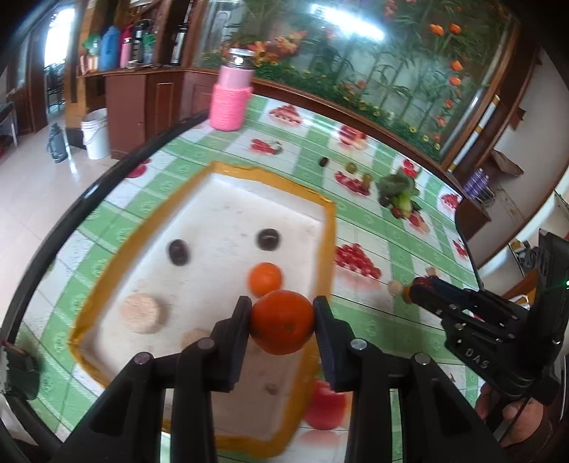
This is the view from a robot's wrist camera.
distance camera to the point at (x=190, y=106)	1.10 m
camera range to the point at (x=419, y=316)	0.27 m
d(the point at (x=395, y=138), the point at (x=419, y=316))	1.17 m
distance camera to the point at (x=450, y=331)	0.11 m
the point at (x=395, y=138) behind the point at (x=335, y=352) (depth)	0.97 m
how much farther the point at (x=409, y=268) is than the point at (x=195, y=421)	0.28 m
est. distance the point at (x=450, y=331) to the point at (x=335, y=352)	0.11 m
